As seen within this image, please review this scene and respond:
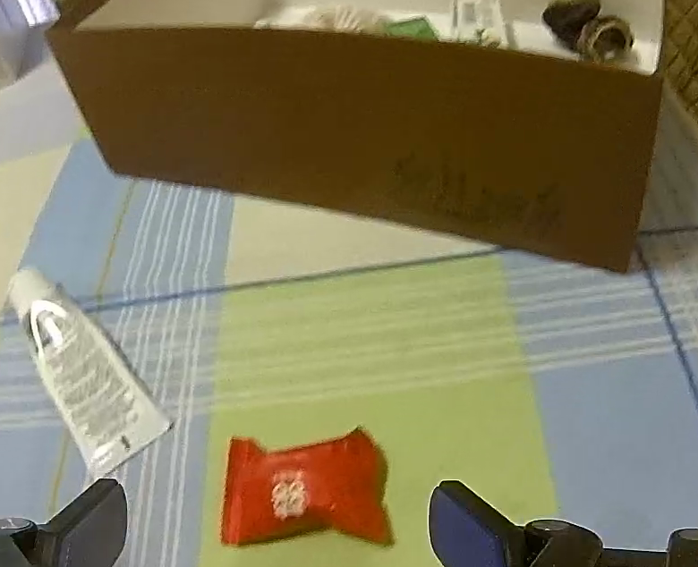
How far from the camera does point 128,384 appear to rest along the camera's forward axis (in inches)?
12.27

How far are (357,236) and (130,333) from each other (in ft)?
0.438

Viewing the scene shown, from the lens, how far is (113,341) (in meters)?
0.344

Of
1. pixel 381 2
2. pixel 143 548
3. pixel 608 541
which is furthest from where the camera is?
pixel 381 2

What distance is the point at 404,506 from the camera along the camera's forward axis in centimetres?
26.1

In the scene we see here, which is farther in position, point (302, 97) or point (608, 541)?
point (302, 97)

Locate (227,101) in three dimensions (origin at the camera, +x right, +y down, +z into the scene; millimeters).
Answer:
(-63, -97, 344)

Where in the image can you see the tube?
[83, 371]

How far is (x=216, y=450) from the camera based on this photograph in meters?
0.290

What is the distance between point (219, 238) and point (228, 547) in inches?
7.32

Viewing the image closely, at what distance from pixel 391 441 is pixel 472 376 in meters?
0.048

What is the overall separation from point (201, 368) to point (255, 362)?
27 mm

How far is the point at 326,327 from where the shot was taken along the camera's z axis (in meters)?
0.328

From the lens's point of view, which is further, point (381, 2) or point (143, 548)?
point (381, 2)

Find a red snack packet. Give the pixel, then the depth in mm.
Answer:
(302, 490), 247 mm

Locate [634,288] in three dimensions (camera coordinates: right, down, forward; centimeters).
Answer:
(14.3, 0.1, 31.5)

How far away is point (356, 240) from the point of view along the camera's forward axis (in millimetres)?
364

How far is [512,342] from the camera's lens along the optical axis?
306mm

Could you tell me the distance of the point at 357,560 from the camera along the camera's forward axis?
24.7 cm
